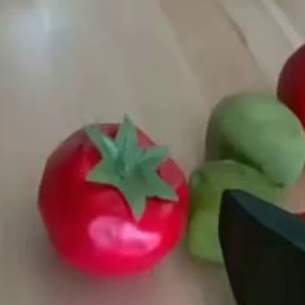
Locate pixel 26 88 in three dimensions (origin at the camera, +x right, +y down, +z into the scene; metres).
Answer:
(-0.080, -0.040, 0.318)

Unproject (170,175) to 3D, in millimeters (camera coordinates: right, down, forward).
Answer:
(7, 10, 232)

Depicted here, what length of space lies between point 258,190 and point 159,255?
0.200 feet

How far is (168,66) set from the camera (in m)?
0.357

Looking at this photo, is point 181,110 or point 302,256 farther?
point 181,110

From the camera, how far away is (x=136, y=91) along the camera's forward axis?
1.101ft

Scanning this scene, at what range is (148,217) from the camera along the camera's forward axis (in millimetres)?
216

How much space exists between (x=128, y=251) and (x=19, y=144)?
0.109 m

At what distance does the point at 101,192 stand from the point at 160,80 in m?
0.152

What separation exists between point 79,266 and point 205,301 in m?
0.068

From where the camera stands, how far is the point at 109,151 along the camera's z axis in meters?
0.215

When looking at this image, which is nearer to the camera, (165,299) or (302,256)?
(302,256)

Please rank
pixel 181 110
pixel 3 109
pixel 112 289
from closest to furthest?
pixel 112 289 < pixel 3 109 < pixel 181 110

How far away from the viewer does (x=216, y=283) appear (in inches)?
10.39

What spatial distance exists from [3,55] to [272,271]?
27.9 centimetres

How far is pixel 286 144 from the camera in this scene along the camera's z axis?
11.13 inches

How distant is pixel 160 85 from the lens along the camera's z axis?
345mm

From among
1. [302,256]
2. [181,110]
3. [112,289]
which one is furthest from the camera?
[181,110]

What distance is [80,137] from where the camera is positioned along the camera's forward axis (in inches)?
8.87

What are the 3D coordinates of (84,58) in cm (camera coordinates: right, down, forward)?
(-4.7, -6.3, 34.6)

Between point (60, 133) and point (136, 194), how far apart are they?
10.5 cm

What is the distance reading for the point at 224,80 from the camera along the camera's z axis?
1.176 ft
